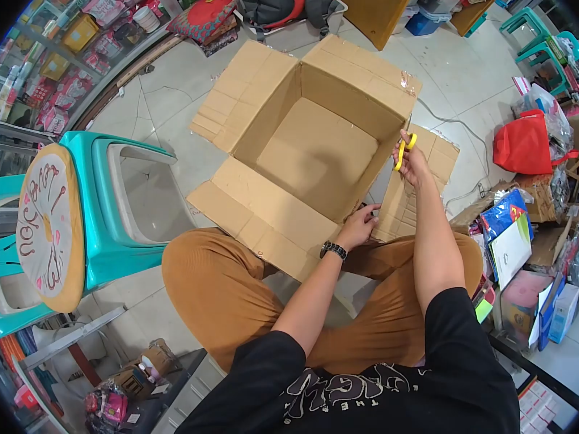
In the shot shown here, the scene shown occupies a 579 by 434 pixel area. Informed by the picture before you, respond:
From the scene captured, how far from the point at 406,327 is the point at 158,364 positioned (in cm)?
97.1

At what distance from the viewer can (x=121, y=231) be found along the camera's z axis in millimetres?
368

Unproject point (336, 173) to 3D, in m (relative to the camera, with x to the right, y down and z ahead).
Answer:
(0.159, -0.148, 0.731)

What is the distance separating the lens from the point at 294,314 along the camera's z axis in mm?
325

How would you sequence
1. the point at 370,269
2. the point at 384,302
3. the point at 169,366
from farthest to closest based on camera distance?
the point at 169,366 > the point at 370,269 > the point at 384,302

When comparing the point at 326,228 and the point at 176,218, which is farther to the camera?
the point at 176,218

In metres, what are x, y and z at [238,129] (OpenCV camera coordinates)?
(-0.130, -0.223, 0.530)

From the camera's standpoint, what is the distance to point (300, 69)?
0.551 m

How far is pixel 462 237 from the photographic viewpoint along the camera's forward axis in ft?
1.075

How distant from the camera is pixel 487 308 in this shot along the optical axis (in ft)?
1.529

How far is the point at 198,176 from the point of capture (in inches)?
30.46

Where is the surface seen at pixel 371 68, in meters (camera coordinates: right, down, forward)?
(0.234, -0.431, 0.504)

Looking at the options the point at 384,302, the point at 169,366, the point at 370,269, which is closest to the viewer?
the point at 384,302

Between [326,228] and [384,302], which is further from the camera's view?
[326,228]

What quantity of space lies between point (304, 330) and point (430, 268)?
8.63 inches

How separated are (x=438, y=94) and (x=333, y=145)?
0.594m

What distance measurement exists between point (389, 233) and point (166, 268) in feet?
1.647

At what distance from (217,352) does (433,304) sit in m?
0.355

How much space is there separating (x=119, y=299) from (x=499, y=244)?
1669mm

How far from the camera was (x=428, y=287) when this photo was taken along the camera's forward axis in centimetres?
27.1

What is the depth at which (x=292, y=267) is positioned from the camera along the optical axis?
1.487 feet

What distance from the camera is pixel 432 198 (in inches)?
14.50
